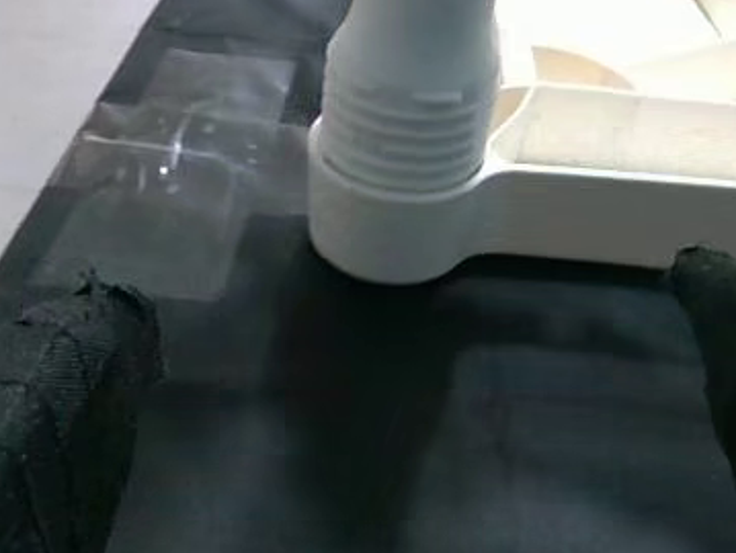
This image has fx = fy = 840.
**Question:** Find how much deeper the spot at (402, 3) is than the spot at (718, 400) in this image. In centimetres, please. A rough figure will do.
**Answer:** 11 centimeters

**Question:** Find how much deeper the spot at (595, 27) is than the spot at (486, 144) in this image. In centimetres, please. A rough figure will do.
**Answer:** 14 centimeters

**Question:** Find how much deeper the spot at (355, 304) is than the spot at (1, 441) in this image. In centimetres, please. A rough figure will do.
**Answer:** 18 centimeters

**Question:** Calculate the distance from the spot at (595, 27) to the spot at (536, 168). In centimetres, please. A rough figure will do.
**Answer:** 18 centimeters

**Question:** Camera distance of the spot at (536, 168), in centimetres? A rough figure will do.
**Answer:** 24 centimeters

**Question:** What's the spatial distance between the spot at (486, 144) and the spot at (718, 400), in centimetres? A rough figure will do.
**Answer:** 16 centimeters

**Question:** I need the actual distance from the spot at (402, 3) to the spot at (355, 304), not the on-screen one. In centimetres, please. A rough figure will do.
**Answer:** 9 centimeters

